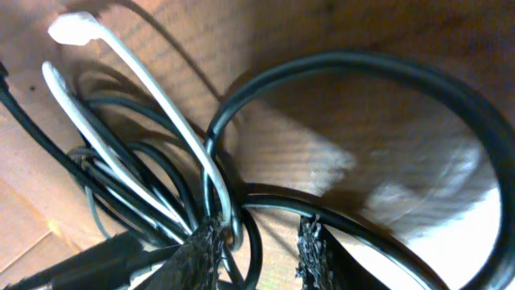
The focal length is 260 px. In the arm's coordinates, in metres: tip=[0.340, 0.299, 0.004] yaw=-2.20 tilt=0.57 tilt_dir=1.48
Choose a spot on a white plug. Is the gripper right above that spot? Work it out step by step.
White plug: pixel (76, 27)
Going straight down, the gripper lands at: (272, 210)
Offset right in the picture: about -0.073 m
Offset up in the picture: about 0.062 m
Picture right, in the arm's axes = (cos(yaw), sin(yaw)) = (cos(-2.20), sin(-2.20)) = (-0.589, -0.808)
Picture up, in the arm's axes = (-sin(yaw), cos(yaw)) = (0.808, -0.589)
Move = offset right * picture right + offset up * picture up = -0.073 * (-0.589, -0.808) + 0.062 * (0.808, -0.589) = (0.093, 0.022) m
Goal = tip + move = (0.340, 0.299) + (0.093, 0.022) = (0.433, 0.321) m
Length of the move = sqrt(0.093^2 + 0.022^2) = 0.096 m
Lined up (within 0.02 m)? 0.096 >= 0.02, so no
